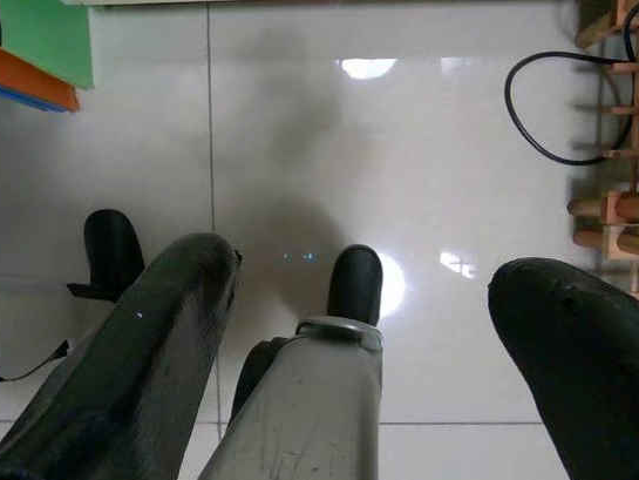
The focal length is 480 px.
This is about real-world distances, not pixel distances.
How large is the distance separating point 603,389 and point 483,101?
61.2 centimetres

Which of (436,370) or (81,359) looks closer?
(81,359)

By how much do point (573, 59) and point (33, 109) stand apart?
28.83 inches

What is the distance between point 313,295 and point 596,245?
1.216 ft

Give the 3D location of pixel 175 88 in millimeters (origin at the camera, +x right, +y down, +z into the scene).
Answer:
(-196, -205, 637)

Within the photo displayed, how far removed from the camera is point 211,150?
64.2 centimetres

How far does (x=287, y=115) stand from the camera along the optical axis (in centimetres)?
63.1

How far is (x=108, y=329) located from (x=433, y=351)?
0.625 m

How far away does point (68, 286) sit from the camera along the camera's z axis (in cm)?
49.5

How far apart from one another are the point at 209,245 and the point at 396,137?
56.2 centimetres

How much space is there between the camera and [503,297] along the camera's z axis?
0.097 m

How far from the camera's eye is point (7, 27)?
18.84 inches

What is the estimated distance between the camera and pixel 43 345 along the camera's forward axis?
1.364 feet

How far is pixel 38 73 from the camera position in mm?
556

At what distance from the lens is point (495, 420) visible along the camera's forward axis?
2.130 ft

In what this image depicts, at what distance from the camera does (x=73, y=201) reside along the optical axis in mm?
658

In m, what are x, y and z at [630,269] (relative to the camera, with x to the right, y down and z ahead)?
(0.416, 0.039, 0.622)

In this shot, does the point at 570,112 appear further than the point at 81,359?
Yes

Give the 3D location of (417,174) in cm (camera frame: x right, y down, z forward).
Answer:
(13.1, -8.8, 62.8)

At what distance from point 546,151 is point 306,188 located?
32.5 centimetres
